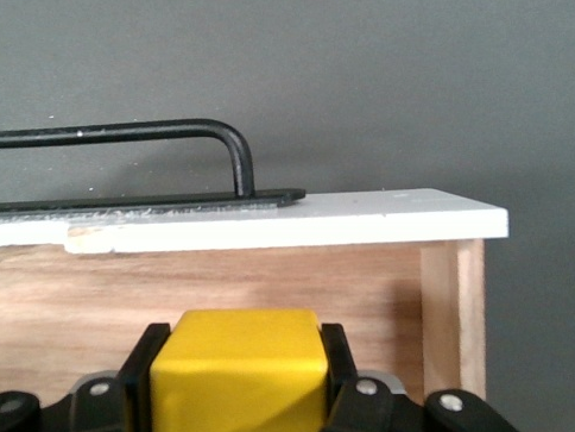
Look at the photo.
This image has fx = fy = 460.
How far would I have to move to get from the drawer seen at (169, 295) to the block seen at (233, 387) in a straight line? Use centimeters.
10.6

i need the depth for point (566, 126)
Use centimeters.
32.5

Camera-to-block seen at (233, 387) range? Use centimeters.
13.1

In this picture, how far from the camera is the drawer seen at (169, 295)? Use centimeters.
22.8

